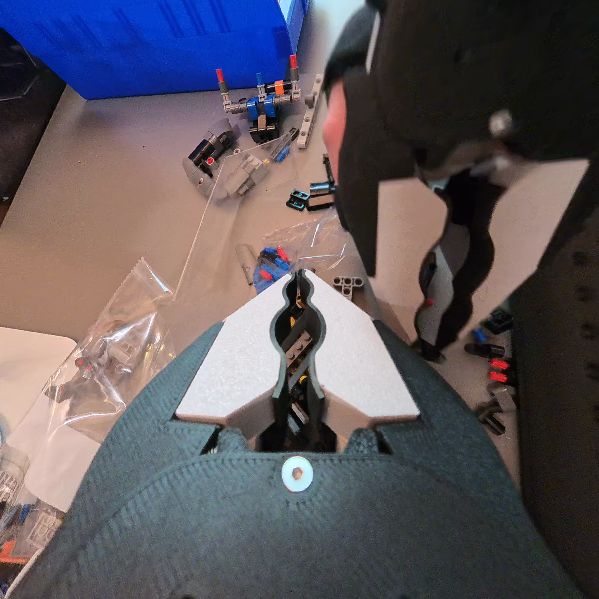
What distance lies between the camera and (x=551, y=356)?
144 millimetres

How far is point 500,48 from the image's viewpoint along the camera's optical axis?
6.6 cm

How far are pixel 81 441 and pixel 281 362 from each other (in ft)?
0.566

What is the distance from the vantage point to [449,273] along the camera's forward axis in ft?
0.607

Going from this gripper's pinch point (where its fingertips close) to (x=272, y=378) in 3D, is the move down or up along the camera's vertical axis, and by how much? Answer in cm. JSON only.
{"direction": "down", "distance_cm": 3.8}

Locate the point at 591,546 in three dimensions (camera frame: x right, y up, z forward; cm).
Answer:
(13.9, -11.7, 11.9)

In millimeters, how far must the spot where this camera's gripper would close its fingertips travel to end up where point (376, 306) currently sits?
72

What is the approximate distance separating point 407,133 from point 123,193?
0.971ft

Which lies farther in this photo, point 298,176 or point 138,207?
point 138,207

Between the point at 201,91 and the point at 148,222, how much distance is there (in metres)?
0.170

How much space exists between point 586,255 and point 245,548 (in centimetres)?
22.2

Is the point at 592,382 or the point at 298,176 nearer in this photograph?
the point at 592,382

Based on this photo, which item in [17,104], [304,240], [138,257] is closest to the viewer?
[304,240]

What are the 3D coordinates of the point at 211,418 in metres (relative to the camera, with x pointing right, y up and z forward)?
(-0.022, -0.030, 0.063)

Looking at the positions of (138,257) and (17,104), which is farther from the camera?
(17,104)

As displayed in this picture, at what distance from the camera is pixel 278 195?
9.11 inches

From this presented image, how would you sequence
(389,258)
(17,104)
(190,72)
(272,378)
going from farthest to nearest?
(17,104), (190,72), (389,258), (272,378)

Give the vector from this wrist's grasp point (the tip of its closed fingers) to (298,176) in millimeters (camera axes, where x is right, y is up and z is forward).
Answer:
(-1, 99, 82)

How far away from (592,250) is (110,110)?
18.93 inches

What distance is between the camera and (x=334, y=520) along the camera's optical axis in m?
0.043

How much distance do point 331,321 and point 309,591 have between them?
6.9 cm

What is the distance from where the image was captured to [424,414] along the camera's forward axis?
64mm

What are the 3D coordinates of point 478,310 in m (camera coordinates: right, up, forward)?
(0.084, -0.005, 0.118)

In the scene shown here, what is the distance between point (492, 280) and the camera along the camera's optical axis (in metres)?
0.108

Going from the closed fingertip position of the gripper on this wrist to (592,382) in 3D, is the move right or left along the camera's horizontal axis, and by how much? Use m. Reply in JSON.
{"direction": "right", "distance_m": 0.157}

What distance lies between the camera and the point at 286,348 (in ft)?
0.579

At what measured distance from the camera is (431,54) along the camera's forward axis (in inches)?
2.65
